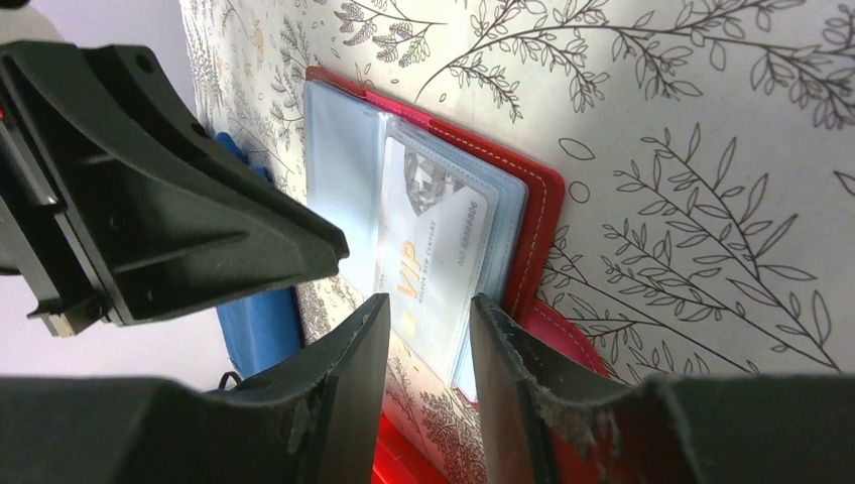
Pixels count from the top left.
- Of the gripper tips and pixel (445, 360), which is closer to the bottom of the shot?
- pixel (445, 360)
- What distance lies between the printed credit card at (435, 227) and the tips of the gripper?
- 0.026 m
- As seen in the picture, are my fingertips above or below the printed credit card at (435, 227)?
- below
